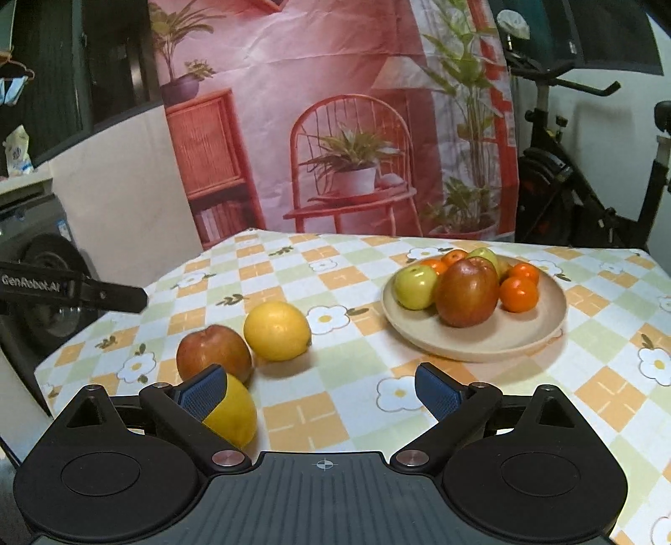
- Across the image, toward the lemon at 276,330, which way does the beige plate at 506,336 need to go? Left or right?
= left
- Compared with the beige plate at 506,336, is the yellow citrus fruit at 231,419 further right or left in the photo?
= left
- With respect to the yellow citrus fruit at 231,419, does the lemon appear down or up in the frame?
= up
- Assess: is the lemon too wide for a finger spread of 4 centimeters?
= Yes.
- I need the image direction: is the yellow citrus fruit at 231,419 up or down from the beige plate at 506,336 in this shot?
= down
